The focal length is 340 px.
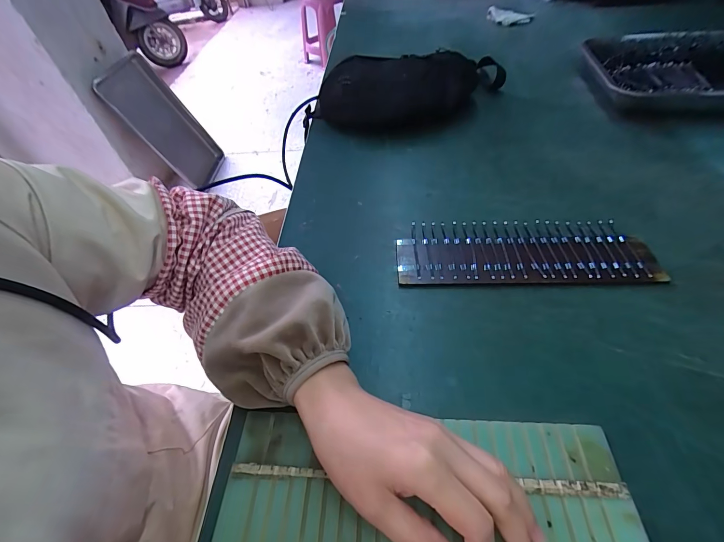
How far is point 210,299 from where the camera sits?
262 millimetres

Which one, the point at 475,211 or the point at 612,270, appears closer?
the point at 612,270

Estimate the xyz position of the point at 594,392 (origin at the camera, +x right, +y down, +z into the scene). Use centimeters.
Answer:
(18.7, 9.7, 27.3)

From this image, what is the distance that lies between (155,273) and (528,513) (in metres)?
0.305

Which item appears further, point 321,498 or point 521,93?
point 521,93

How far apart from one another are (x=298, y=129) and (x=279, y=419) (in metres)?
1.988

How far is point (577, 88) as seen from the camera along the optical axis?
58.9 cm

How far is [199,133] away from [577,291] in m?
1.926

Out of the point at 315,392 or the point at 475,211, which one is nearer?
the point at 315,392

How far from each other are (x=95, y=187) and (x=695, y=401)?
1.554 feet

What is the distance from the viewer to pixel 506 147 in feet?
1.697

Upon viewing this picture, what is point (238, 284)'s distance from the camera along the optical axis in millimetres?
256

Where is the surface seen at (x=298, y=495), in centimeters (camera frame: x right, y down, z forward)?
(-4.4, 15.3, 23.2)

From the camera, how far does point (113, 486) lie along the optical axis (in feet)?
0.732

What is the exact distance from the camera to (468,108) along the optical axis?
589mm

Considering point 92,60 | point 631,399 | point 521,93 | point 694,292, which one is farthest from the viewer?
point 92,60

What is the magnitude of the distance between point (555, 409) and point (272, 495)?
21.9 cm

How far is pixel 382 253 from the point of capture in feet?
1.253

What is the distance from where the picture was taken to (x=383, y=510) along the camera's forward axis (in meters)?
0.190

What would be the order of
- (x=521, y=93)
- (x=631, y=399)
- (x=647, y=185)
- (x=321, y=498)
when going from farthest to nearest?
1. (x=521, y=93)
2. (x=647, y=185)
3. (x=631, y=399)
4. (x=321, y=498)

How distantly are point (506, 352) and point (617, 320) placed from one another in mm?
113

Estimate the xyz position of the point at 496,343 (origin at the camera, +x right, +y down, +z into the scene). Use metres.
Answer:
(0.121, 0.065, 0.305)

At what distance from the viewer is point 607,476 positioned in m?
0.233
